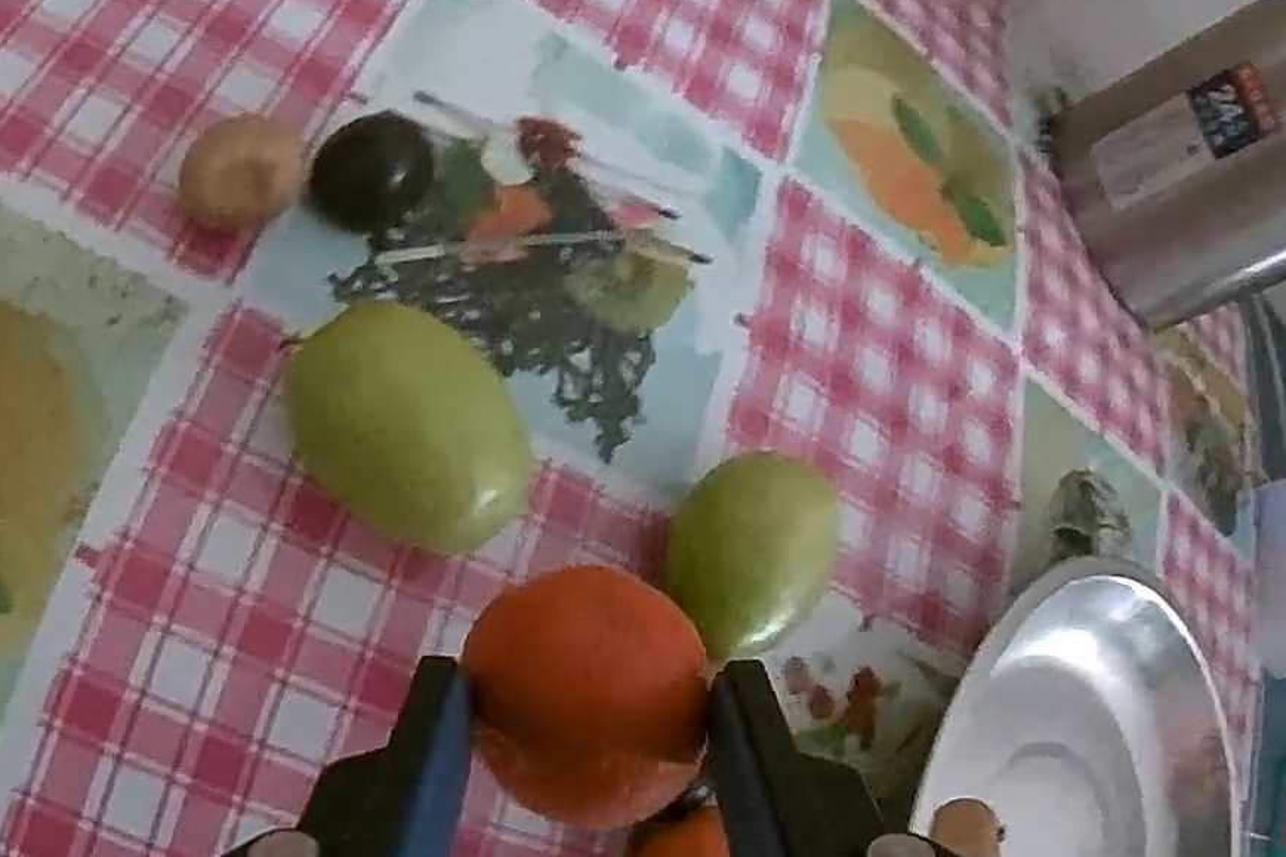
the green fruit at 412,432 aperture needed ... 5.0 cm
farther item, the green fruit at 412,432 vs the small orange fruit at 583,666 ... the green fruit
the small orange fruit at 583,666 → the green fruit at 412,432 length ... 6.0 cm
